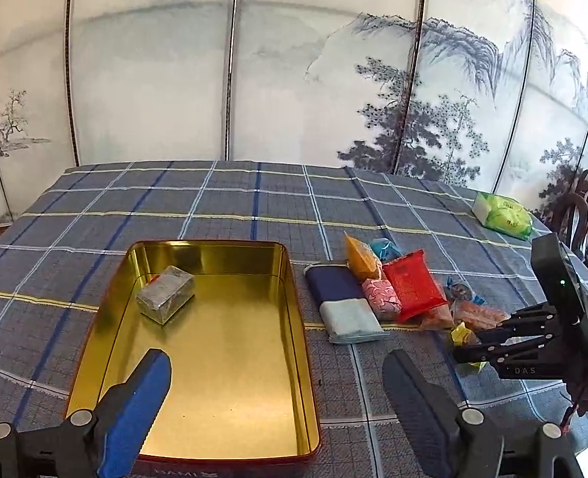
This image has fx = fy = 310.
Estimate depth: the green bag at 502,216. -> Approx. 568 mm
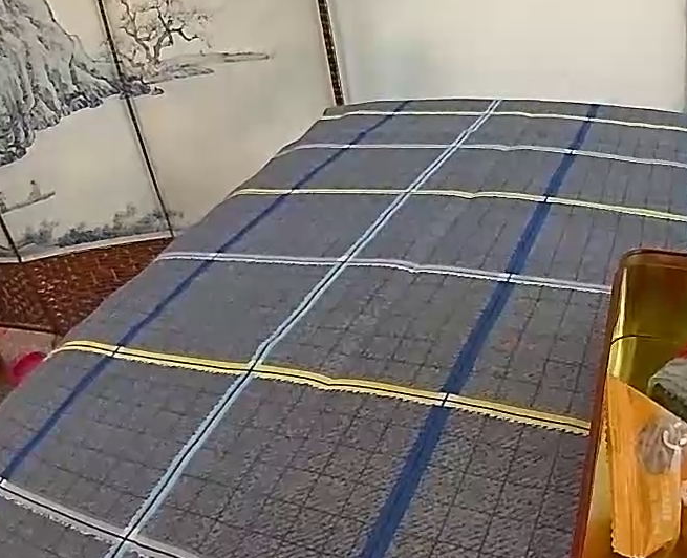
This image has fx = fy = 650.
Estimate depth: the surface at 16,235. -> Approx. 1515 mm
